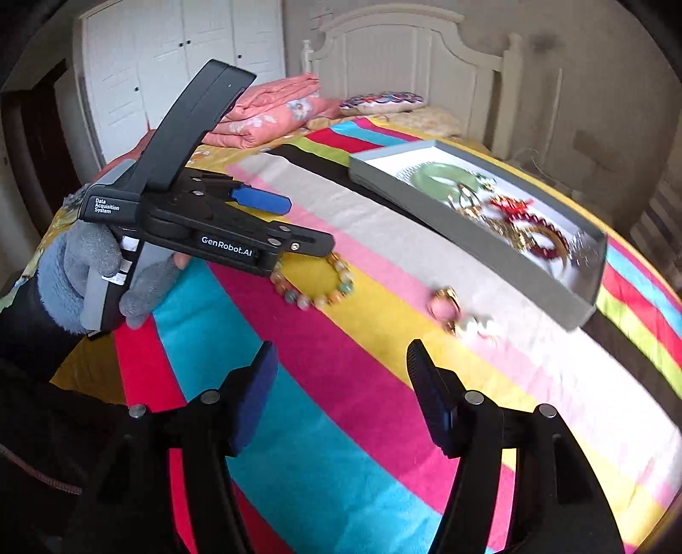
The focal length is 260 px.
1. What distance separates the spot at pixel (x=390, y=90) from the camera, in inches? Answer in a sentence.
From where the picture was taken, the spot at pixel (x=390, y=90) is about 43.7 inches away.
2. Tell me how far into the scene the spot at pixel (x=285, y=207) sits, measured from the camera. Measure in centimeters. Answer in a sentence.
The spot at pixel (x=285, y=207) is at a depth of 24.1 centimeters.
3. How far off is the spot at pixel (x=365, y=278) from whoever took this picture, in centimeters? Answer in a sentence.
The estimated depth of the spot at pixel (x=365, y=278) from the camera is 19.3 centimeters.
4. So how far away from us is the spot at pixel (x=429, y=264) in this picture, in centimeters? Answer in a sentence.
The range from the camera to the spot at pixel (x=429, y=264) is 20.0 centimeters.
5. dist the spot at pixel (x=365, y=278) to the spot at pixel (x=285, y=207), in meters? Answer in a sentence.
Measured point to point, the spot at pixel (x=365, y=278) and the spot at pixel (x=285, y=207) are 0.110 meters apart.
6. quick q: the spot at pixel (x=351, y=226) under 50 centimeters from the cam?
Yes.
